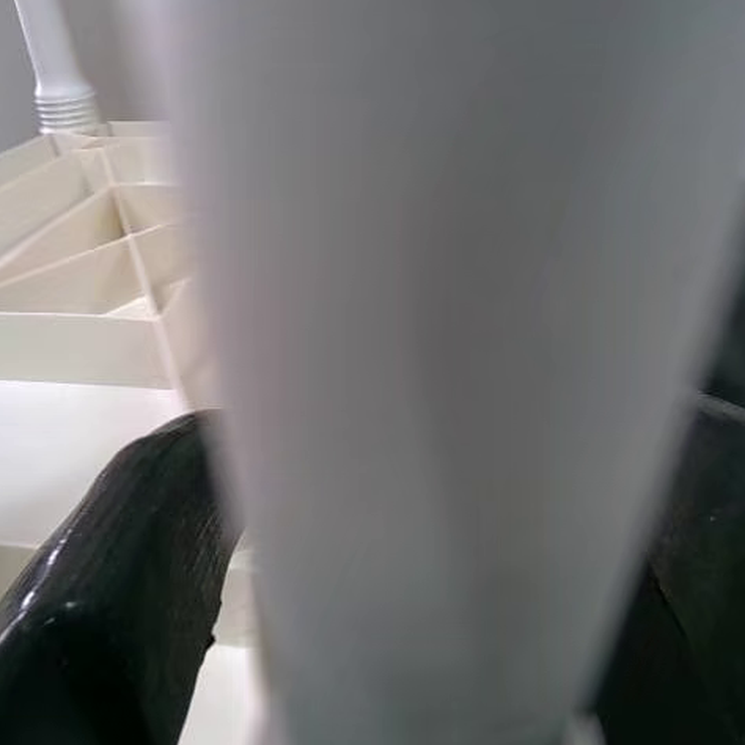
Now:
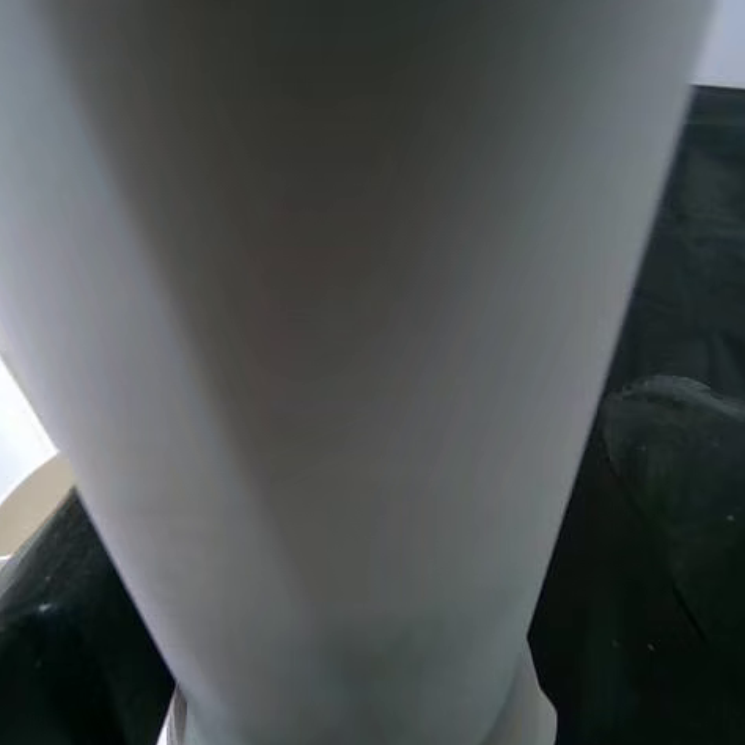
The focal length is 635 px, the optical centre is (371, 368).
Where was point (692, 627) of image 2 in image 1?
on the gripper
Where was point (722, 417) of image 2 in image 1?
on the gripper
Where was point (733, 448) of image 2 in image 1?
on the gripper
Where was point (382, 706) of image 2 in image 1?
out of view
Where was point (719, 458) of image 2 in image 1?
on the gripper
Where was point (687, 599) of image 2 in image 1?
on the gripper
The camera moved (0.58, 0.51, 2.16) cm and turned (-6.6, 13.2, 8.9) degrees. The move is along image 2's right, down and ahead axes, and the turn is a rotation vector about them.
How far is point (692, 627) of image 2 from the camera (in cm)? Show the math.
Match in image 1: it moves with the camera, so can't triangulate
Depth ≈ 7.3 cm
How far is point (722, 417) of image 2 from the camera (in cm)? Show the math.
Match in image 1: it moves with the camera, so can't triangulate
Depth ≈ 7.6 cm
